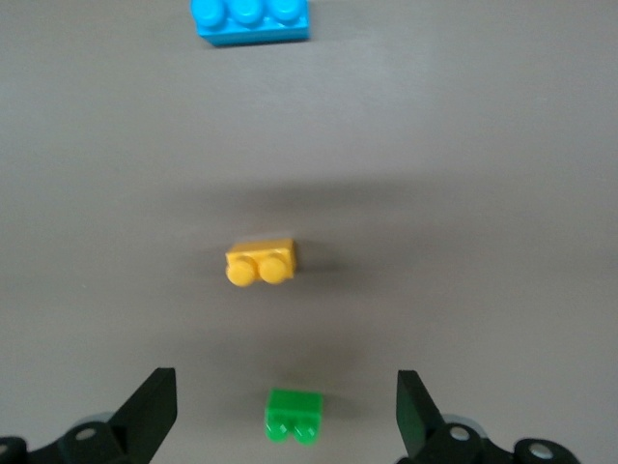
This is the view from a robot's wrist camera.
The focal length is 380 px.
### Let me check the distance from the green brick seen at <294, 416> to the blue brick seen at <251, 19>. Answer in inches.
15.7 inches.

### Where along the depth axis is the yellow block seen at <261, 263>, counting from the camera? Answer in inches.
14.3 inches.

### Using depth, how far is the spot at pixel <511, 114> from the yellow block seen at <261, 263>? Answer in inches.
11.0 inches.

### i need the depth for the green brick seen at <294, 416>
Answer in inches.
16.6 inches.

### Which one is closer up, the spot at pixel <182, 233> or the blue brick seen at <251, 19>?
The blue brick seen at <251, 19>.

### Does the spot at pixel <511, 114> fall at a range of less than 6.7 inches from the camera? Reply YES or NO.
NO.

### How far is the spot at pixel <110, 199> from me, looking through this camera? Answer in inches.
15.6 inches.

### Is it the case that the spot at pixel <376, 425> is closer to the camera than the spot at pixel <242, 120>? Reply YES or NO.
NO.

